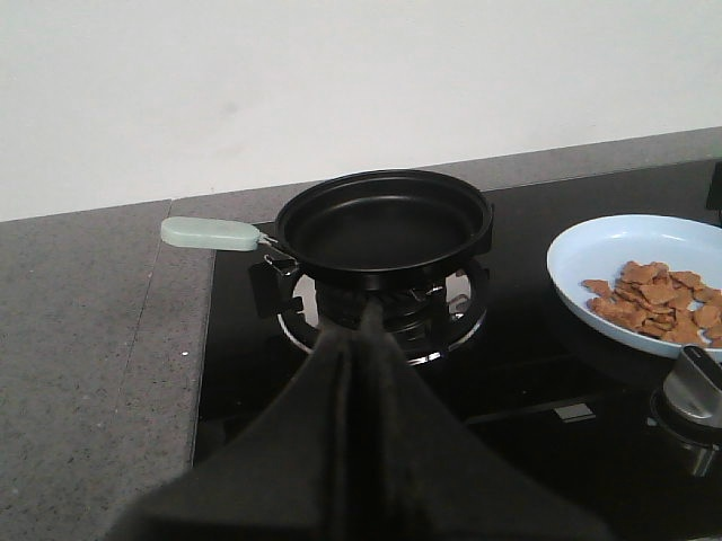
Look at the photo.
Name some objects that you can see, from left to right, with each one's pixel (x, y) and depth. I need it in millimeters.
black frying pan: [377, 230], 459 mm
black gas stove: [571, 407], 363 mm
white plate: [599, 248], 502 mm
brown food piece: [600, 287], 458 mm
brown food piece: [628, 316], 418 mm
brown food piece: [632, 272], 462 mm
brown food piece: [657, 294], 430 mm
brown food piece: [662, 269], 459 mm
brown food piece: [679, 335], 397 mm
brown food piece: [684, 296], 432 mm
brown food piece: [688, 278], 451 mm

